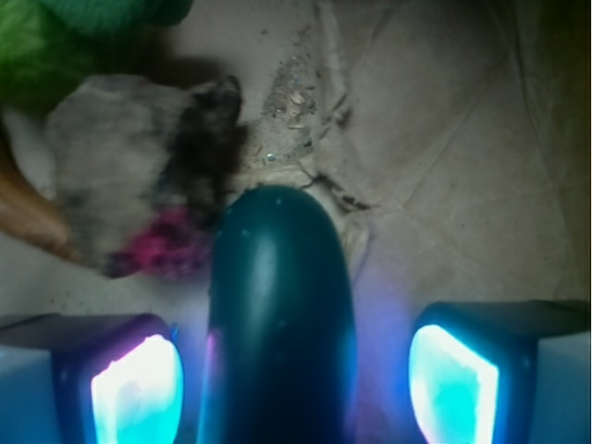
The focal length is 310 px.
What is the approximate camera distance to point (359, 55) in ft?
0.219

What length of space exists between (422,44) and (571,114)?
3.9 centimetres

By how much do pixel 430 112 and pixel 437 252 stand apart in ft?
0.104

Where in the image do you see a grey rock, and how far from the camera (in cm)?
(120, 176), 4.4 cm

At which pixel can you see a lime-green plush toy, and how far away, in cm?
(55, 42), 4.7 cm

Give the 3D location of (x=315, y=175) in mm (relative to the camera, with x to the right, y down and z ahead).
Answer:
(7, -11, 65)

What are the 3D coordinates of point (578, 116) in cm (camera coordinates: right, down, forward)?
(7.0, -2.6, 6.4)

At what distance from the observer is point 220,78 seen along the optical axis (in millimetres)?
73

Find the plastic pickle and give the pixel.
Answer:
(278, 314)

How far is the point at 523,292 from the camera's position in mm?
63

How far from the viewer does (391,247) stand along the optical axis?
0.064m

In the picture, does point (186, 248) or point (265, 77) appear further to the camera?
point (265, 77)

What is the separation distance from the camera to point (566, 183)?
6.4cm

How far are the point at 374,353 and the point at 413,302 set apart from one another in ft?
0.045

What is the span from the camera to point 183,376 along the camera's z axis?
0.066 meters

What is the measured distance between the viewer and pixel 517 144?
0.067 metres

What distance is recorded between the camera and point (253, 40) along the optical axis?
75 millimetres
